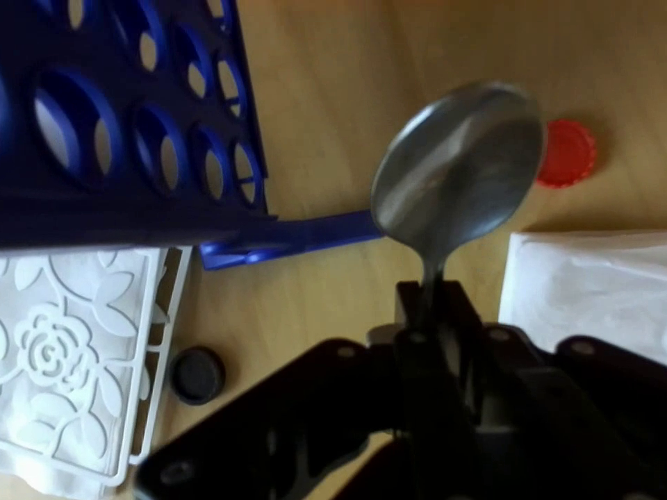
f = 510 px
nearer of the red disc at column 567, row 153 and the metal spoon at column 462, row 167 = metal spoon
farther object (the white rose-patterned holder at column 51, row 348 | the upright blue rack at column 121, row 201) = white rose-patterned holder
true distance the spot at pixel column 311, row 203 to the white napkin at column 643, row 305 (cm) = 16.8
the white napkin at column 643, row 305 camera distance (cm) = 23.3
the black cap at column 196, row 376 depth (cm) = 28.1
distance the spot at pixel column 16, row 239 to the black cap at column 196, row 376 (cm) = 20.4
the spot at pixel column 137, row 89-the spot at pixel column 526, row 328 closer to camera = spot at pixel column 137, row 89
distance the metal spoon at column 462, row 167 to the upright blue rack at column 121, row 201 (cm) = 8.6
